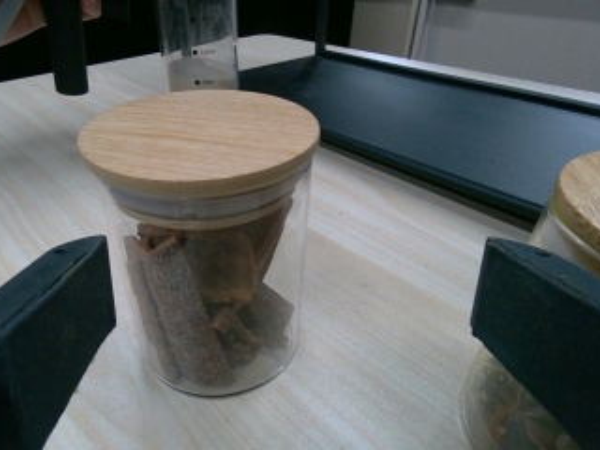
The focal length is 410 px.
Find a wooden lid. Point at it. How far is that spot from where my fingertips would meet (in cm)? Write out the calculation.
Where the fingertips would meet: at (286, 249), depth ≈ 11.2 cm
Wooden lid: at (192, 145), depth ≈ 10.7 cm
Ahead = object depth - fingertip depth = 10.7 - 11.2 = -0.5 cm
Right of the fingertips ≈ -2.5 cm
Down from the fingertips ≈ -2.8 cm
Straight-line distance = √(ahead² + right² + down²) = √((-0.5)² + (-2.5)² + (-2.8)²) = 3.8 cm
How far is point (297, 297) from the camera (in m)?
0.14
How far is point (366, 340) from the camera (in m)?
0.16
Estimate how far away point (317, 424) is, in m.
0.13
